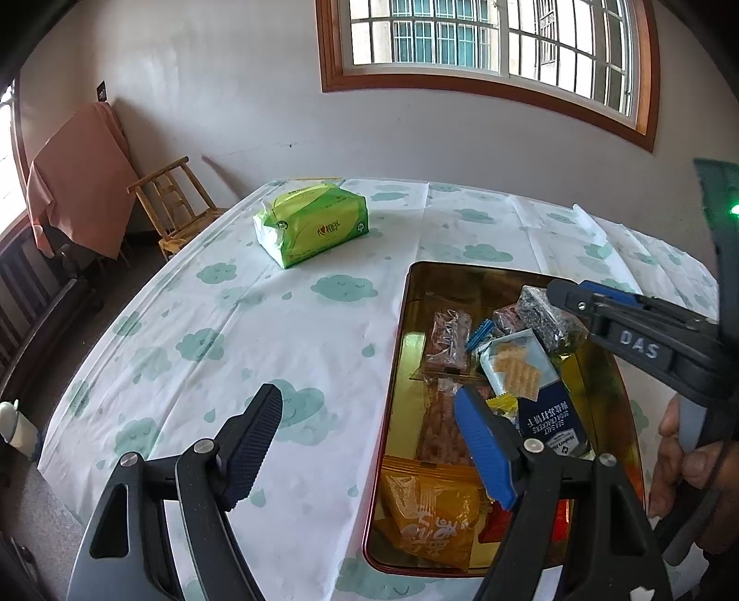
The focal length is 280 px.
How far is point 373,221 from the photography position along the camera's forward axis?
41.8cm

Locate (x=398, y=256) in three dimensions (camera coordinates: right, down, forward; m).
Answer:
(0.037, -0.071, 0.346)

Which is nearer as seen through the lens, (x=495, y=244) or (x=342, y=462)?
(x=342, y=462)

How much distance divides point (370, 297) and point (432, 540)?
231 mm

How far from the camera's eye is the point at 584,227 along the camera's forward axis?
41.9 cm

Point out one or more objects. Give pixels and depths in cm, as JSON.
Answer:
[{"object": "wooden chair", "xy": [178, 204], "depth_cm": 120.5}, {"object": "gold tin tray", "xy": [596, 370], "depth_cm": 18.4}, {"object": "green tissue pack", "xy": [312, 229], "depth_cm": 33.1}, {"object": "blue cracker box", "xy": [531, 389], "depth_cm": 16.5}, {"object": "cloud-print tablecloth", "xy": [231, 333], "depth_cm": 26.6}, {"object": "orange packet", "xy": [430, 518], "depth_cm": 11.4}]

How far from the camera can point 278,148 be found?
1166mm

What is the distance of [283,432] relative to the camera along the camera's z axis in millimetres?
193

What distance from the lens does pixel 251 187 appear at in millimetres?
1347

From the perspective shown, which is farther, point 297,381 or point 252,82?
point 252,82

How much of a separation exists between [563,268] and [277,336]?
371 mm

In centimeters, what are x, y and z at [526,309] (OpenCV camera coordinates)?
(13.3, -0.4, 21.3)

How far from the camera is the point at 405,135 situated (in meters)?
1.02

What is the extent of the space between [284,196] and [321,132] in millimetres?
1000

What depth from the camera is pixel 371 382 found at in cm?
22.3

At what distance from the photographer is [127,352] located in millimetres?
249

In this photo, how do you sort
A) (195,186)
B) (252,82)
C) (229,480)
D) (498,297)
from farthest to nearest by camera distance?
(195,186) → (252,82) → (498,297) → (229,480)

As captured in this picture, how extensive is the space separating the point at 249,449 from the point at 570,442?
0.605 feet
